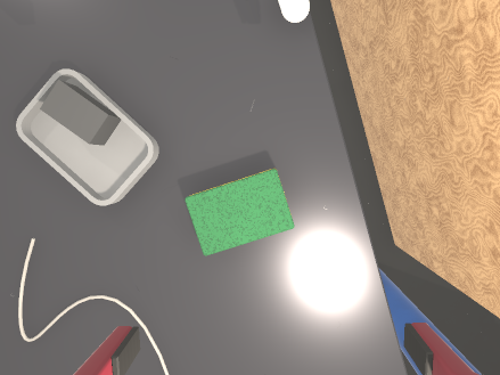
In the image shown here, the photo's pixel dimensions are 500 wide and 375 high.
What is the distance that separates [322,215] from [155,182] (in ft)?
0.620

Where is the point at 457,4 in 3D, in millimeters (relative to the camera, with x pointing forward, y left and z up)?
(476, -308, 273)

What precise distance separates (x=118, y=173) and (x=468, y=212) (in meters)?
0.605

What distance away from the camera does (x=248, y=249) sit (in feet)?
1.223

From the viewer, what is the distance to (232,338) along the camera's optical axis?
38.3 cm

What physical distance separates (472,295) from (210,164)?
657 mm

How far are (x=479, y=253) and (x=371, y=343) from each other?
15.16 inches

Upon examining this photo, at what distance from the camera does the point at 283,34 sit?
13.83 inches

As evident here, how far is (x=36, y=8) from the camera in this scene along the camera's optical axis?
370mm

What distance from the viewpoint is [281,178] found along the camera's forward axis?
36.4 centimetres

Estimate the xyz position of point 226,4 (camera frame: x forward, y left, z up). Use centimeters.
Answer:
(35.4, 2.5, 19.3)

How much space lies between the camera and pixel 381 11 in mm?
734

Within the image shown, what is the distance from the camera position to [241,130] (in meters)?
0.363

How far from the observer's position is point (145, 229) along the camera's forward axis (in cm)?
38.0

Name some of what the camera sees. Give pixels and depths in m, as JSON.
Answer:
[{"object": "block", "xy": [80, 113], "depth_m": 0.342}, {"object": "bulb", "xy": [290, 1], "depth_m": 0.321}, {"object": "sponge", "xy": [239, 212], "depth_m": 0.338}, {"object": "tray", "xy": [82, 160], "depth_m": 0.376}]
